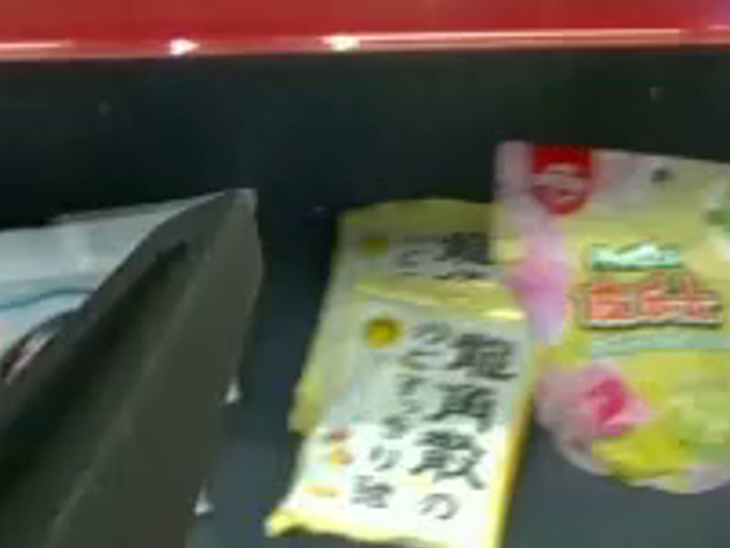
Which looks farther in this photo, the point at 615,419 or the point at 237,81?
the point at 237,81

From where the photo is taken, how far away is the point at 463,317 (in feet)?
2.528

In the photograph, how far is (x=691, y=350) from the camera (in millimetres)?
621

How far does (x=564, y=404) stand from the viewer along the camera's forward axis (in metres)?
0.677

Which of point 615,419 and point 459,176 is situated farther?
point 459,176

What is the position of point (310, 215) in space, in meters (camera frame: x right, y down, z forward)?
(-0.036, -0.041, 0.889)

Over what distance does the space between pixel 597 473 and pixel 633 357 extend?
3.78 inches

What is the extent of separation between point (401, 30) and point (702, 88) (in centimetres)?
44.6

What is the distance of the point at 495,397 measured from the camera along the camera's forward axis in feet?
2.383

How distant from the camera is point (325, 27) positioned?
0.384 metres

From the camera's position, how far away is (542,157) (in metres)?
0.620

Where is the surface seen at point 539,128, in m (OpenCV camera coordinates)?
(0.119, -0.098, 0.811)

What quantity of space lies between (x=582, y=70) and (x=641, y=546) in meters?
0.312

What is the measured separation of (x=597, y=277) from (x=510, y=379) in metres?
0.133

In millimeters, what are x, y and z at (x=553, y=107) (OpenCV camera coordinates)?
(127, -112, 799)

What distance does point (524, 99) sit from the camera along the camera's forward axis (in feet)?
2.626

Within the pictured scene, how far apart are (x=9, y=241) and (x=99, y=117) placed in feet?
0.343

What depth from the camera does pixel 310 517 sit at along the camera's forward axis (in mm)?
701

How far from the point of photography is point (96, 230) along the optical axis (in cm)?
82.2

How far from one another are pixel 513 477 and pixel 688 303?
16.7cm

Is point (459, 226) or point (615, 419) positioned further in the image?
point (459, 226)
